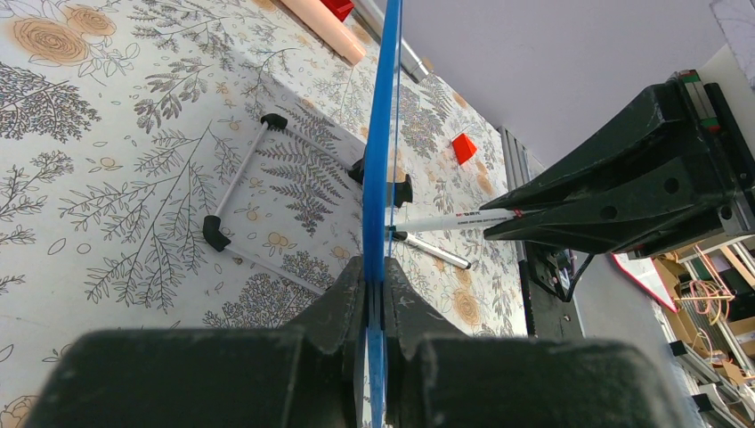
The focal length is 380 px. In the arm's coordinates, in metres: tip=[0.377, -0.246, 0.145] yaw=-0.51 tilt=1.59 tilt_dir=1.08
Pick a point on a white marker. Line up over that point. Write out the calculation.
White marker: at (475, 218)
Going straight down, the gripper lands at: (240, 367)
Offset right in the image ≈ 0.083 m
Offset up in the image ≈ 0.075 m
Image right, in the arm's axes = (cos(yaw), sin(yaw)) = (cos(-0.51), sin(-0.51)) = (0.873, -0.488)
Image up, in the arm's axes = (-sin(yaw), cos(yaw)) = (0.488, 0.873)
Move = offset right × image right + offset up × image up = 0.083 × (0.873, -0.488) + 0.075 × (0.488, 0.873) = (0.109, 0.025) m
New position = tip + move = (0.377, -0.246) + (0.109, 0.025) = (0.486, -0.221) m
Length of the move = √(0.109² + 0.025²) = 0.112 m
Lined up before the move (within 0.02 m)? 0.112 ≥ 0.02, so no
